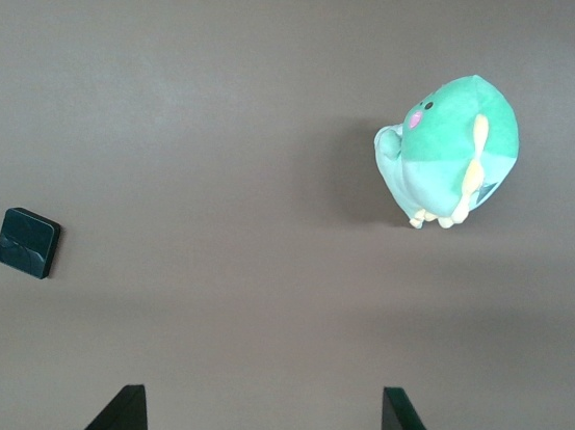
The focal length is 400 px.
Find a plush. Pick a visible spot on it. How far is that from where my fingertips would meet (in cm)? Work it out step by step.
Where the fingertips would meet: at (268, 397), depth ≈ 16.4 cm
Plush: at (443, 161), depth ≈ 35.6 cm
Ahead = object depth - fingertip depth = 35.6 - 16.4 = 19.2 cm
Right of the fingertips ≈ 14.3 cm
Down from the fingertips ≈ -13.9 cm
Distance = √(ahead² + right² + down²) = √(19.2² + 14.3² + (-13.9)²) = 27.7 cm
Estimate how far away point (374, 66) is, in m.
0.50
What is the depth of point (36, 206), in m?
0.56
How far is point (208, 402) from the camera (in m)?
0.61
